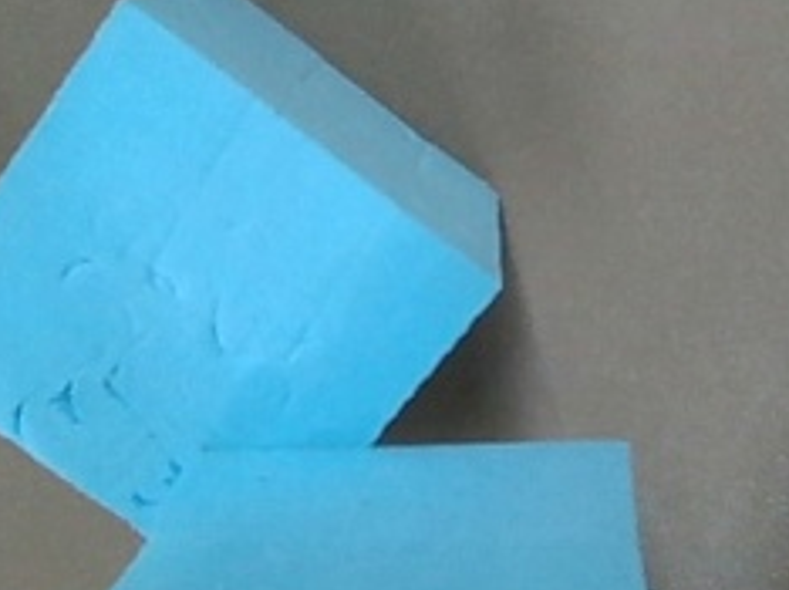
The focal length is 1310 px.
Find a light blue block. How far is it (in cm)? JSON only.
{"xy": [220, 254], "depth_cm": 17.1}
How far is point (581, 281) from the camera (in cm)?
23.2
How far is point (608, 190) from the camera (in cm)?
23.0
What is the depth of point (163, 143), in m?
0.169
